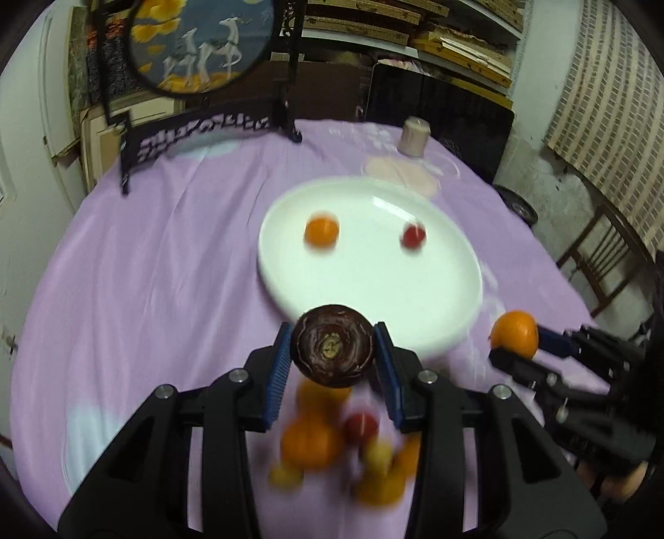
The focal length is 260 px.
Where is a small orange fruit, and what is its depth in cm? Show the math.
Location: (321, 231)
Edges: (319, 249), (324, 213)
Size in the image = √((324 − 319)² + (249 − 213)²) = 36 px
Physical size ≈ 4.0 cm
Distance = focal length × physical size ÷ size in the image = 260 × 4.0 ÷ 36 = 28.9 cm
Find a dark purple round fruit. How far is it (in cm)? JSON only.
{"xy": [331, 350], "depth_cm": 10.8}
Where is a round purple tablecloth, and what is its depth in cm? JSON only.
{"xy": [145, 290], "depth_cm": 21.9}
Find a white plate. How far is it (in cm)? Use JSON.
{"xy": [374, 290], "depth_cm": 26.2}
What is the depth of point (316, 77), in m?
0.942
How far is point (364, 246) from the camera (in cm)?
30.4
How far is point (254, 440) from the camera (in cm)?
15.2
